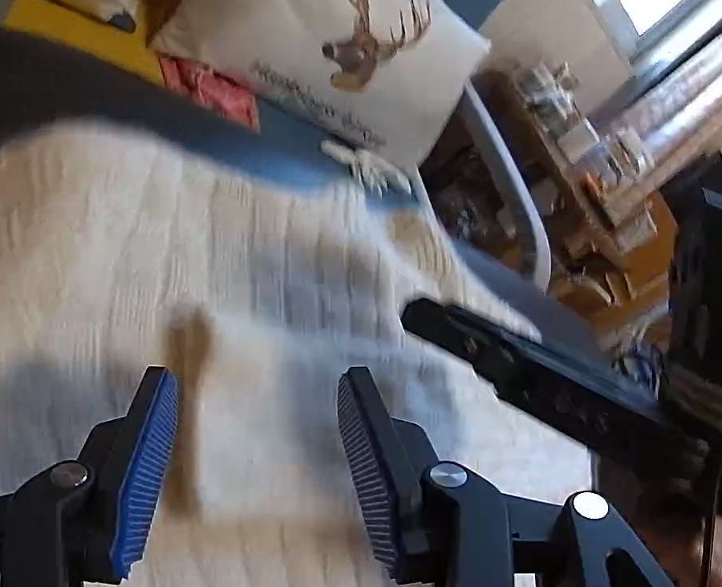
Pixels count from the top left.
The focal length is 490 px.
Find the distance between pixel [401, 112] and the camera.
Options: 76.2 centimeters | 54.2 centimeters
76.2 centimeters
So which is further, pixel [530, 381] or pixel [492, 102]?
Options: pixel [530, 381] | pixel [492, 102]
pixel [492, 102]
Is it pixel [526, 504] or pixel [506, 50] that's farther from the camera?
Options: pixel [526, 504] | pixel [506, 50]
pixel [506, 50]
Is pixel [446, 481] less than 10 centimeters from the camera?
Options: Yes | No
Yes
